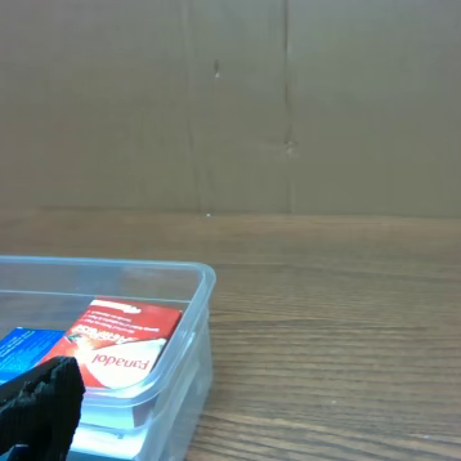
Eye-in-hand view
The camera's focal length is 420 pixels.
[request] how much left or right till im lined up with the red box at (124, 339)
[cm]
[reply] left 10.4
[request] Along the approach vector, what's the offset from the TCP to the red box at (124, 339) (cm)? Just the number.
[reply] 15.7
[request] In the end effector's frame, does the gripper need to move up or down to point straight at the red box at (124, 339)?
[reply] down
